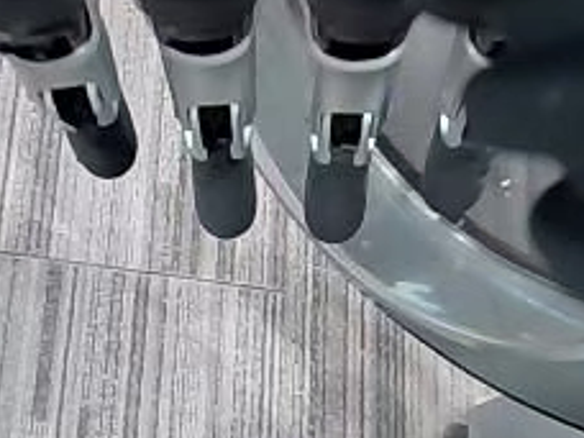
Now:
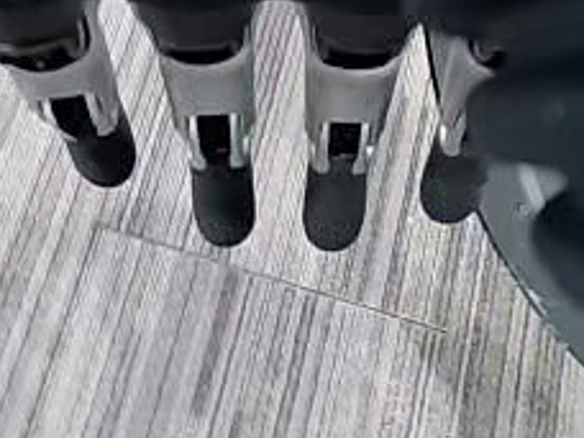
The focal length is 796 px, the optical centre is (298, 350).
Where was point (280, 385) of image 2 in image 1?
[124, 373]
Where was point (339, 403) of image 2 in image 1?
[187, 381]
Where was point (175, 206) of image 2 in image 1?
out of view
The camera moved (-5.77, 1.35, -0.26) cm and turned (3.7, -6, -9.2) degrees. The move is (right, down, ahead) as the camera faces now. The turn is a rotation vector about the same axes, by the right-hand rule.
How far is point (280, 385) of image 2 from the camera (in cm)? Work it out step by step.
Same point in image 1: (124, 373)
Lens distortion: small
Corrected for the turn = (124, 373) rotated by (-3.7, 6, 9.2) degrees = (204, 402)
Disparity in x = 204 - 280 = -76 px
Pixels from centre = 204 - 298 = -94 px
Depth = (focal length * move right - pixels from centre * move ahead) / disparity = (796 * (-5.77) - (-94) * (-0.26)) / (-76) = (-4592.92 - 24.44) / (-76) = -4617.36 / (-76) = 60.8 cm
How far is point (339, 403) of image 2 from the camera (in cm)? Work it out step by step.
Same point in image 1: (187, 381)
Lens distortion: small
Corrected for the turn = (187, 381) rotated by (-3.7, 6, 9.2) degrees = (263, 421)
Disparity in x = 263 - 339 = -76 px
Pixels from centre = 263 - 298 = -35 px
Depth = (focal length * move right - pixels from centre * move ahead) / disparity = (796 * (-5.77) - (-35) * (-0.26)) / (-76) = (-4592.92 - 9.1) / (-76) = -4602.02 / (-76) = 60.6 cm
